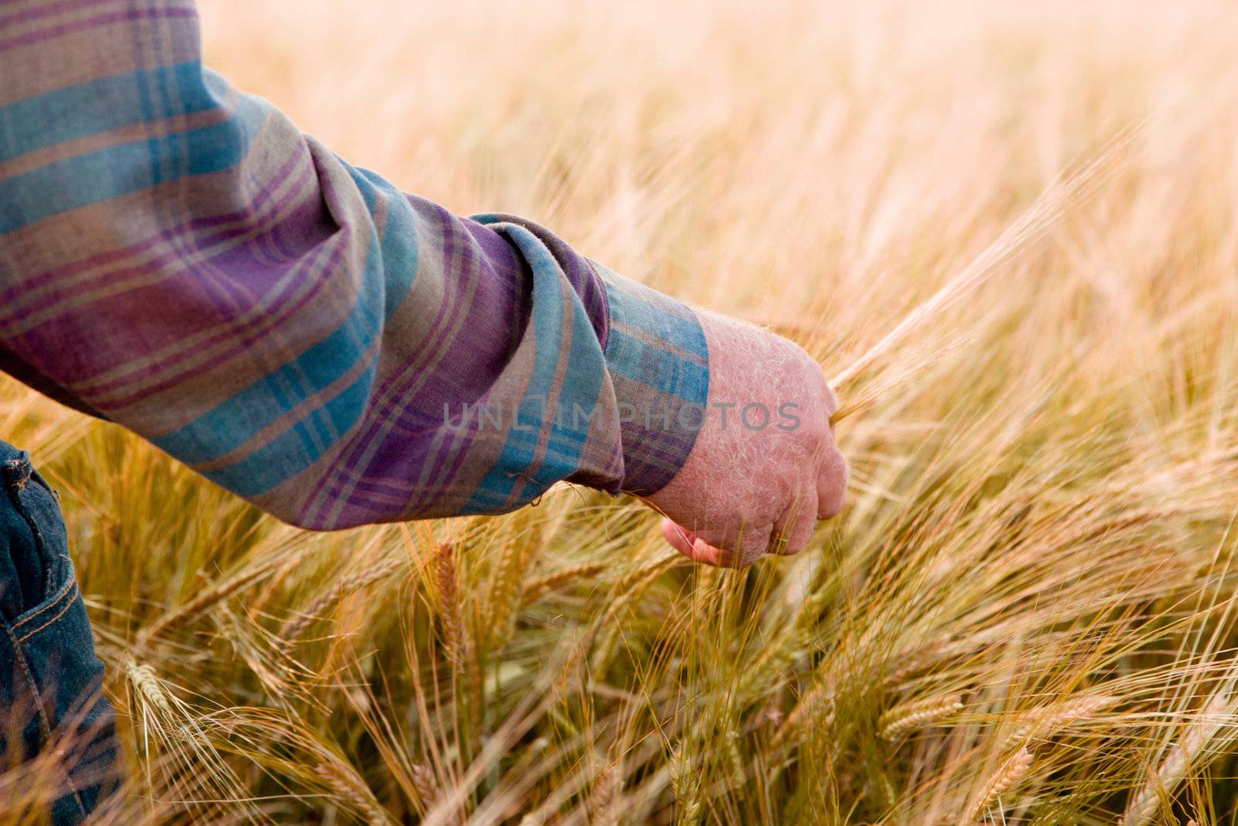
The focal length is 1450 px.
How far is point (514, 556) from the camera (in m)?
0.722
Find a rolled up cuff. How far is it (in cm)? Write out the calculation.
Position in the image: (654, 379)
Opposite edges: (641, 285), (664, 485)
Size in pixels = √((664 - 641)² + (485 - 285)²) = 201 px
Actual size ≈ 8.5 cm
Distance = focal length × actual size / size in pixels = 1450 × 8.5 / 201 = 61.3 cm
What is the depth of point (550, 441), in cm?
57.2
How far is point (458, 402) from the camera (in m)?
0.570
